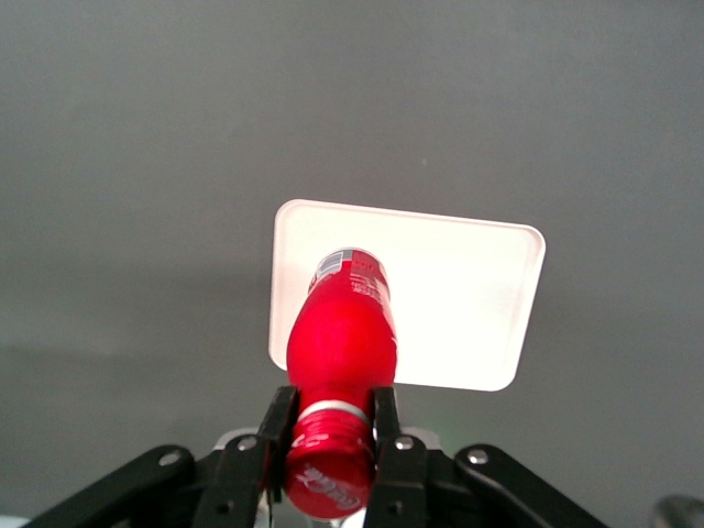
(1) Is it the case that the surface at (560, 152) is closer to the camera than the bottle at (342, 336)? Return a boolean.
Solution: false
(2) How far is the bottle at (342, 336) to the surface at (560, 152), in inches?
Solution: approx 20.2 in
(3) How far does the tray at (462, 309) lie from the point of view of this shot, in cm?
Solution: The depth is 62.4 cm.
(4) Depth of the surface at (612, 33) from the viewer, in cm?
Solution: About 51.6 cm from the camera.
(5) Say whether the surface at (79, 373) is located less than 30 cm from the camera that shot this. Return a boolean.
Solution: false
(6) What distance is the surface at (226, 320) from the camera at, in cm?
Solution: Close to 62.6 cm.
